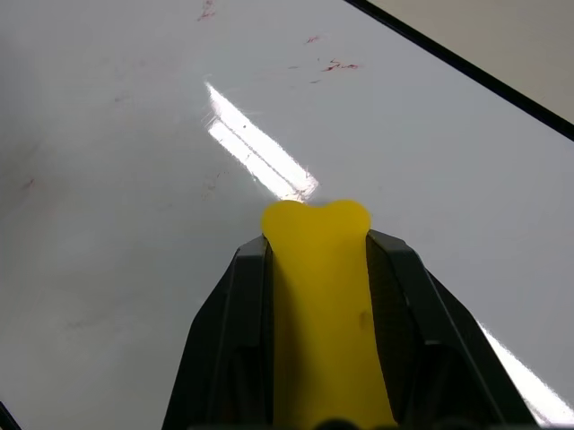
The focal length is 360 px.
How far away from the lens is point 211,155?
0.134 meters

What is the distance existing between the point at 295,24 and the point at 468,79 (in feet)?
0.235

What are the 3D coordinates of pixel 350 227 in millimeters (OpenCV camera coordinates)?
(19, 3, 97)

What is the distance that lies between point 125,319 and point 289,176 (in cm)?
7.5

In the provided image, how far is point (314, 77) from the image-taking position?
139 mm

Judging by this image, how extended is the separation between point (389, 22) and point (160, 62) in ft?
0.310

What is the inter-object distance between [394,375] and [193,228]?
8.3 cm

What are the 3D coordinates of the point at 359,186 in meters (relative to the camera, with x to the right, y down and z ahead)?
(0.028, -0.010, 0.127)

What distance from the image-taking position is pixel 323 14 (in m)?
0.145

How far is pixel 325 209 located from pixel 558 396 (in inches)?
3.51

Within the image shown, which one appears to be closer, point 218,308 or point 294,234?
point 218,308

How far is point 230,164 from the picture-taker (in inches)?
5.22

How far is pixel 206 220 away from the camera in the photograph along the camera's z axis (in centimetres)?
12.8

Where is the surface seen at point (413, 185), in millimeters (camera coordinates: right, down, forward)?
(47, -10, 125)

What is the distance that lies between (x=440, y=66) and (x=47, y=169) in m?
0.158

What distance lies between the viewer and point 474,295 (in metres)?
0.113

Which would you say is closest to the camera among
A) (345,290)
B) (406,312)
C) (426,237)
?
(406,312)

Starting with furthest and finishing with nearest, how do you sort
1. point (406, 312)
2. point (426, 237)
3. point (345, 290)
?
point (426, 237)
point (345, 290)
point (406, 312)

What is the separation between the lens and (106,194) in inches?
5.21

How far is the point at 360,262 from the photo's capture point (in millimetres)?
93

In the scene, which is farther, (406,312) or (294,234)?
(294,234)

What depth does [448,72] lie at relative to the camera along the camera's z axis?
13.5 cm

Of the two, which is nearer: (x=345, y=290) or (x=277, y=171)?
(x=345, y=290)
